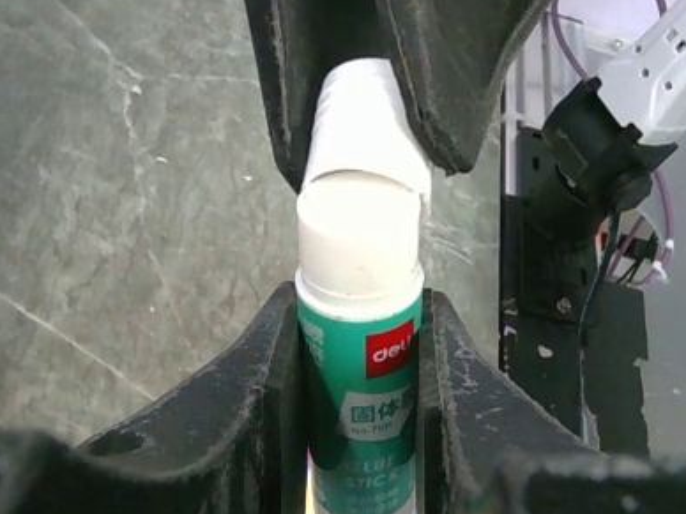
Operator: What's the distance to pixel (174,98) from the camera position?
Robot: 0.637 meters
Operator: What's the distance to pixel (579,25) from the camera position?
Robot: 0.818 meters
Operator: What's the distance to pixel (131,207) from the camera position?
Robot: 0.573 meters
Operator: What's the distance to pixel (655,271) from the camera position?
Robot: 0.647 meters
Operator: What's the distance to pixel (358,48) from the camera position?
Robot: 0.119 meters
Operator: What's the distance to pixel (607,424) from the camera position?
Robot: 0.557 meters
